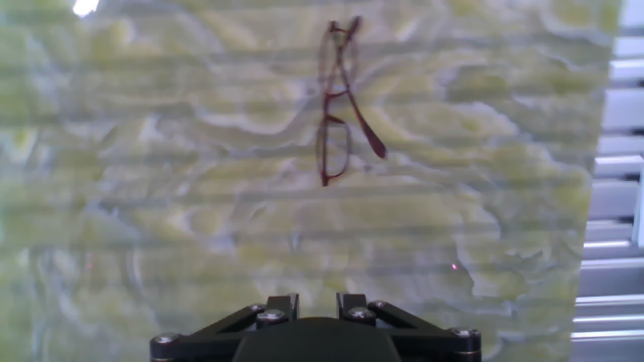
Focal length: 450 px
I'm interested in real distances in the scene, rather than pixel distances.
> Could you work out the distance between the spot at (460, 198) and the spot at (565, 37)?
roughly 15.4 cm
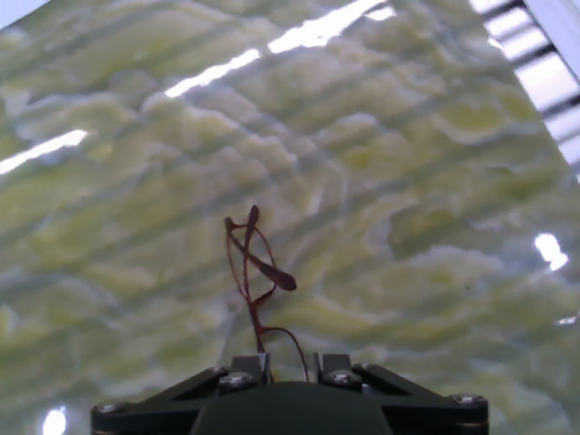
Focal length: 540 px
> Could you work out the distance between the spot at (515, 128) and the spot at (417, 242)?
roughly 9.9 cm
